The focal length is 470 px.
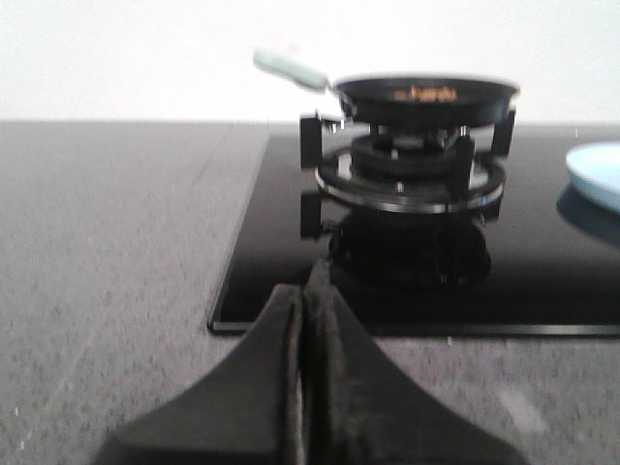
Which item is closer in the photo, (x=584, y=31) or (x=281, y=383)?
(x=281, y=383)

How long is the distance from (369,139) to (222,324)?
0.850ft

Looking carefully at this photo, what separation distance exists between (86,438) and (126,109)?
23.64 inches

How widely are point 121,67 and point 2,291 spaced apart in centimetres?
47.8

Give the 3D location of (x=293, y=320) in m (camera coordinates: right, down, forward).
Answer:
(-0.004, 0.024, 0.103)

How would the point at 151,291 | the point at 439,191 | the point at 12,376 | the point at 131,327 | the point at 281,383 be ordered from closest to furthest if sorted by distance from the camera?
the point at 281,383
the point at 12,376
the point at 131,327
the point at 151,291
the point at 439,191

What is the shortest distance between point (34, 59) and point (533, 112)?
72.8cm

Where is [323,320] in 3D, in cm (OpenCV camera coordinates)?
(0.3, 2.3, 10.2)

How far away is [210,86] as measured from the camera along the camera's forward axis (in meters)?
0.697

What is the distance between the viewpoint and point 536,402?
0.208 metres

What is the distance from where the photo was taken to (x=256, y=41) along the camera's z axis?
0.673 m

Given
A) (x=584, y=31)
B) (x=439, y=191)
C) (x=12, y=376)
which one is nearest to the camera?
(x=12, y=376)

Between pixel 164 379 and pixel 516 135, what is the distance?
1.912 ft

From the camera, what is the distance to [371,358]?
84 millimetres

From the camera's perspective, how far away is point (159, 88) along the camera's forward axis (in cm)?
69.7

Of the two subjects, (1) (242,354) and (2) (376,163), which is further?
(2) (376,163)

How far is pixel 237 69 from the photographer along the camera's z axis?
688mm

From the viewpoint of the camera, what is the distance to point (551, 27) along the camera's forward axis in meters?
0.666

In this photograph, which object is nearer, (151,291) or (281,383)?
(281,383)

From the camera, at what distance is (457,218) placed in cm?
38.0

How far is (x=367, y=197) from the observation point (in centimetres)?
39.7

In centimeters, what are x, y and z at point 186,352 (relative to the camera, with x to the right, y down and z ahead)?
(-6.2, 7.0, 23.7)

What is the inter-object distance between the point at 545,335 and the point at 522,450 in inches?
2.89
